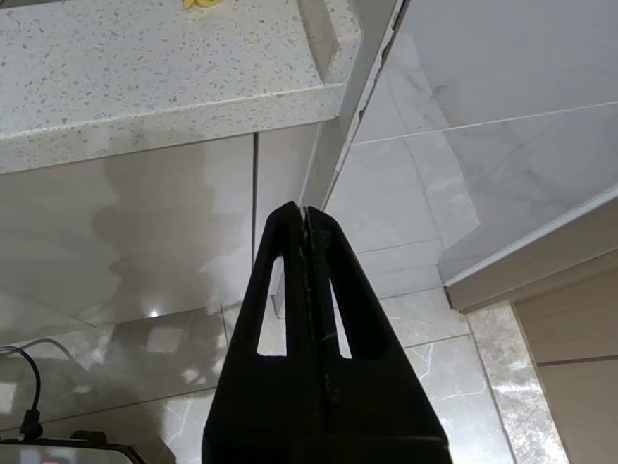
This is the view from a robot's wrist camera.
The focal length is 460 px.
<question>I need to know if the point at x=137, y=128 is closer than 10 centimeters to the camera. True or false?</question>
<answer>False.</answer>
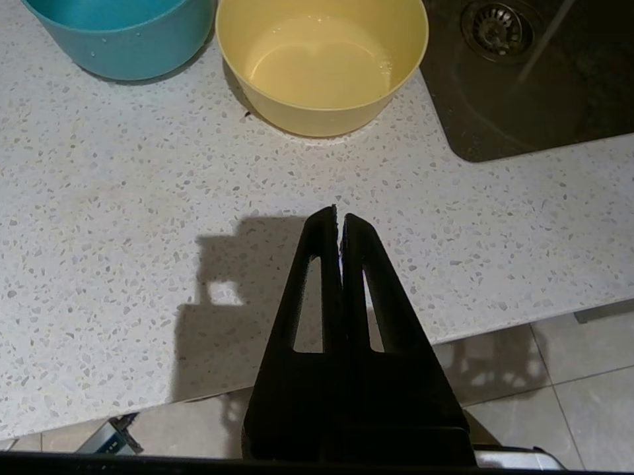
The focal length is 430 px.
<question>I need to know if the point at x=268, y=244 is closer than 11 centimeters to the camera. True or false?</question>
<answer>False.</answer>
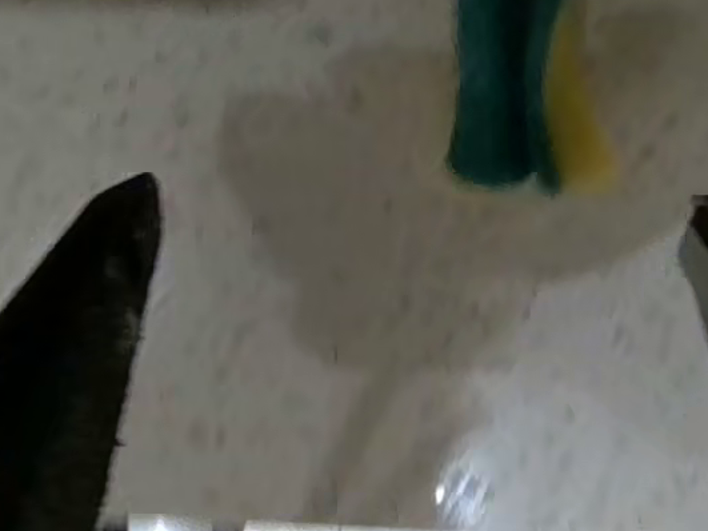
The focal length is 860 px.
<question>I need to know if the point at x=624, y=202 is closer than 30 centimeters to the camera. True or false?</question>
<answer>True.</answer>
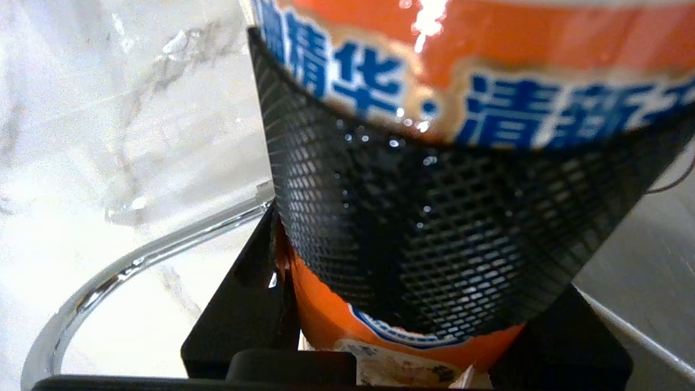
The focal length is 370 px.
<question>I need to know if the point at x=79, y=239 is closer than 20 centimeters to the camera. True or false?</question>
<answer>False.</answer>
